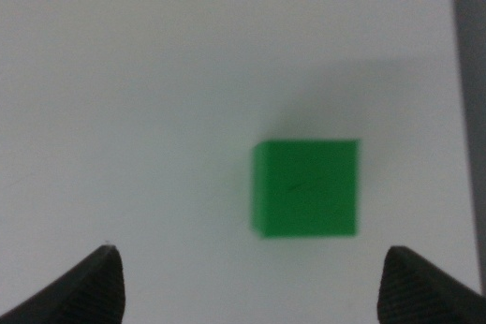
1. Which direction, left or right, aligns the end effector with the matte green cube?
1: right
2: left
1
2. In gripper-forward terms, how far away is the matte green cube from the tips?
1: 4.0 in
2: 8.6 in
1
